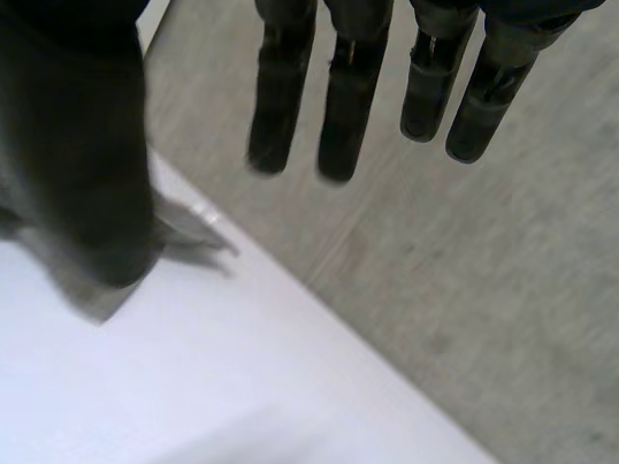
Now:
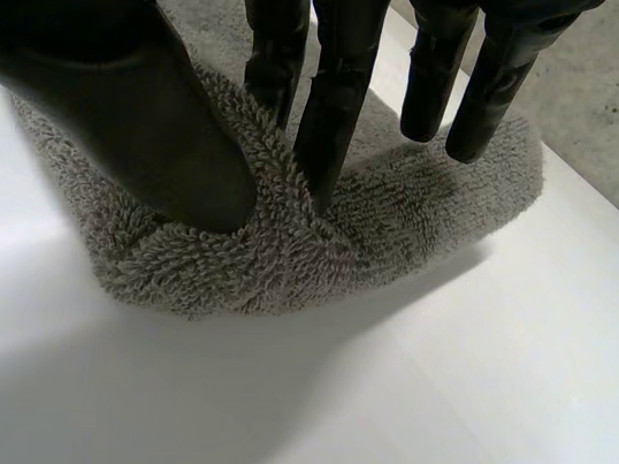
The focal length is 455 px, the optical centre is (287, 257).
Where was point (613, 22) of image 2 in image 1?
[444, 257]
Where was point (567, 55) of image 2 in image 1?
[416, 281]
